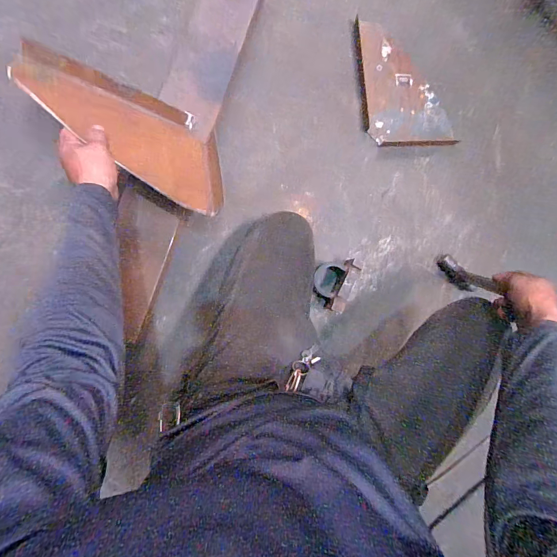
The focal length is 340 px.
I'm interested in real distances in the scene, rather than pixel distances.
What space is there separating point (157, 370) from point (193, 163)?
0.435m

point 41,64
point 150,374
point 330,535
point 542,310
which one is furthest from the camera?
point 150,374

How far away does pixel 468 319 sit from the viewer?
585mm

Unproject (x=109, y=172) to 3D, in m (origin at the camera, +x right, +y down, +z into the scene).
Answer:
(-0.249, -0.158, 0.508)

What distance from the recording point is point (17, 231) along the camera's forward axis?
2.458 ft

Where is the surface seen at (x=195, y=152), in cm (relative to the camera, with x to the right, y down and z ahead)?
(-16.2, -24.7, 66.1)

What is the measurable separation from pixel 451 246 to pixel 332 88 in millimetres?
505

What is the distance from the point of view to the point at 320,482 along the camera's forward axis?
1.169 ft

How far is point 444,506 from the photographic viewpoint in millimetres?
739

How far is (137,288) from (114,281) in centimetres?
25.7

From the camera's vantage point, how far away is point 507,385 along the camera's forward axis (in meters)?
0.460

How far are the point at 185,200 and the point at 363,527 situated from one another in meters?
0.509

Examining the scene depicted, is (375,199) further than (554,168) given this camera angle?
No

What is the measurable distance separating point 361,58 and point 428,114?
0.224 m

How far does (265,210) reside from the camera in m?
0.813

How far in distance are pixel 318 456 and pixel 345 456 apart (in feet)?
0.093

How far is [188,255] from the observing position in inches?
30.93

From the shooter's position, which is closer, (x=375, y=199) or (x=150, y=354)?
(x=150, y=354)

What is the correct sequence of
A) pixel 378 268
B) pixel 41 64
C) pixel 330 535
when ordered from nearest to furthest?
pixel 330 535 < pixel 41 64 < pixel 378 268

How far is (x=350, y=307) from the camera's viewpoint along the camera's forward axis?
0.827 meters

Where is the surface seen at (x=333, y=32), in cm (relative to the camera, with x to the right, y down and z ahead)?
(13.8, -62.8, 82.9)

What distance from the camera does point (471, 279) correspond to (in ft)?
2.630

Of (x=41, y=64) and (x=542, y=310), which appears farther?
(x=41, y=64)
